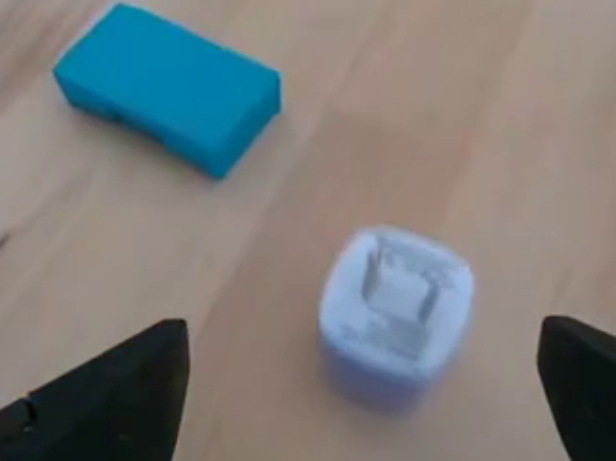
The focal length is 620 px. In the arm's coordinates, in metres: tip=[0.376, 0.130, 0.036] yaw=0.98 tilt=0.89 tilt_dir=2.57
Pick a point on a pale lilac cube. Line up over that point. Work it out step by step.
Pale lilac cube: pixel (399, 315)
Where the gripper would land: (367, 375)
Error right in the picture ≈ 0.006 m
Error up in the picture ≈ 0.011 m
Picture right, in the arm's axes = (cos(yaw), sin(yaw)) = (cos(0.98), sin(0.98)) = (0.557, 0.830)
Picture up, in the arm's axes = (-sin(yaw), cos(yaw)) = (-0.830, 0.557)
Move = error right × picture right + error up × picture up = 0.006 × (0.557, 0.830) + 0.011 × (-0.830, 0.557) = (-0.006, 0.011) m
Target = tip + move = (0.376, 0.130) + (-0.006, 0.011) = (0.370, 0.141) m
Length of the move = √((-0.006)² + 0.011²) = 0.013 m
Lined up before moving (within 0.02 m)? 0.013 < 0.02, so yes
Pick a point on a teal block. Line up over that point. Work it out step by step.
Teal block: pixel (168, 86)
Where the gripper would land: (367, 375)
Error right in the picture ≈ -0.056 m
Error up in the picture ≈ 0.092 m
Picture right, in the arm's axes = (cos(yaw), sin(yaw)) = (cos(0.98), sin(0.98)) = (0.557, 0.830)
Picture up, in the arm's axes = (-sin(yaw), cos(yaw)) = (-0.830, 0.557)
Move = error right × picture right + error up × picture up = -0.056 × (0.557, 0.830) + 0.092 × (-0.830, 0.557) = (-0.108, 0.005) m
Target = tip + move = (0.376, 0.130) + (-0.108, 0.005) = (0.268, 0.135) m
Length of the move = √((-0.108)² + 0.005²) = 0.108 m
Lined up before moving (within 0.02 m)? 0.108 ≥ 0.02, so no
